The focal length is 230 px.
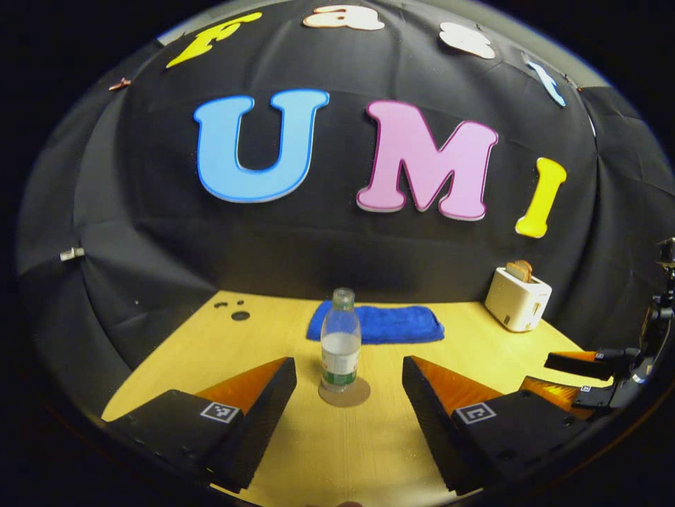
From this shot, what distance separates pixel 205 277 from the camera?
0.534 meters

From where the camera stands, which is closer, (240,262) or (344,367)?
(344,367)

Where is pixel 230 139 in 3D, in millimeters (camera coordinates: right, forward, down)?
(-233, 388, -280)

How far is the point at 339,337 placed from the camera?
242 mm

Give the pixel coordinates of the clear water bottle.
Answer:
[340,338]

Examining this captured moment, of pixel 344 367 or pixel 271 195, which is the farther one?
pixel 271 195

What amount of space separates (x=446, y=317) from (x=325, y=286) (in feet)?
1.163

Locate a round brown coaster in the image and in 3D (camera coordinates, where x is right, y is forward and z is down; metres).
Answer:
(346, 397), at (0.013, 0.295, 0.264)

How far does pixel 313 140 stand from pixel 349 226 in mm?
222

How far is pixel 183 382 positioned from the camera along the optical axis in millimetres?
273

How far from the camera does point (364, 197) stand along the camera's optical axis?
454mm

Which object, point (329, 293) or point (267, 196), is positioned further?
point (329, 293)

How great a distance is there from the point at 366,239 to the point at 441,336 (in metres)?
0.312

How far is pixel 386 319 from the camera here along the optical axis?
501 millimetres

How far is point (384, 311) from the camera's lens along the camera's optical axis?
0.528 m

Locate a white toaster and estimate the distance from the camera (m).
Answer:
[517,299], 0.452 m

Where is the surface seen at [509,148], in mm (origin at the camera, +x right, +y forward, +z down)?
(456, 408, -323)

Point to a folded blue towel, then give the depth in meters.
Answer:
(380, 324), 0.481 meters

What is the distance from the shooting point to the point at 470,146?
40.5 centimetres

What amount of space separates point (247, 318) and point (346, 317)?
0.377m

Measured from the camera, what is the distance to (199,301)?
56.0cm
